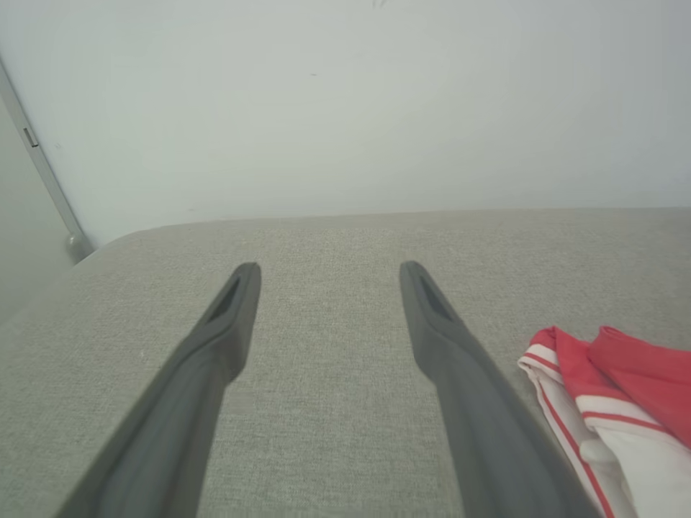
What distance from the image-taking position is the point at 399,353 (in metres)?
0.251

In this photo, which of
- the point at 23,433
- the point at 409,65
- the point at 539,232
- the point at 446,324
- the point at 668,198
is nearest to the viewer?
the point at 446,324

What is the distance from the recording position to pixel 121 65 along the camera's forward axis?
1.856ft

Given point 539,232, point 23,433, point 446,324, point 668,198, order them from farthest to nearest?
1. point 668,198
2. point 539,232
3. point 23,433
4. point 446,324

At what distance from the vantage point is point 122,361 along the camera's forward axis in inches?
10.55

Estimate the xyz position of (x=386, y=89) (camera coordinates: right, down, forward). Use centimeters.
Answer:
(6.5, -27.3, 55.2)

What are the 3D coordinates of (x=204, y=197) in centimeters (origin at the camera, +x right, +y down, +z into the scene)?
(-27.8, -12.3, 68.9)

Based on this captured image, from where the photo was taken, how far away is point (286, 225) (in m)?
0.456

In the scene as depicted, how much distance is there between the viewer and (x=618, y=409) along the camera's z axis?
17.8 centimetres

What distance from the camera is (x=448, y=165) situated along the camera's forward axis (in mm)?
609

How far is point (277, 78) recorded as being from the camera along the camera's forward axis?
558mm

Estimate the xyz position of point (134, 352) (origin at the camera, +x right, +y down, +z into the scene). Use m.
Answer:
(-0.166, 0.073, 0.274)

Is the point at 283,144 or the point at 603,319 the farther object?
the point at 283,144

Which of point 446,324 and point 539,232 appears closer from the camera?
point 446,324

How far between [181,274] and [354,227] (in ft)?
0.666

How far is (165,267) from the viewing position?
38.5 cm

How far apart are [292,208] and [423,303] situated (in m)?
0.617

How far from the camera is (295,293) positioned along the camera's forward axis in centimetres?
32.0

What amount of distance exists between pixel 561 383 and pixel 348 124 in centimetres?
50.1

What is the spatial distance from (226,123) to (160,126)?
0.125 meters

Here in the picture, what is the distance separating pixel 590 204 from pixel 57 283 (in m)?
0.815

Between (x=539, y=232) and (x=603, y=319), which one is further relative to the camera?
(x=539, y=232)

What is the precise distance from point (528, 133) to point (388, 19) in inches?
11.38
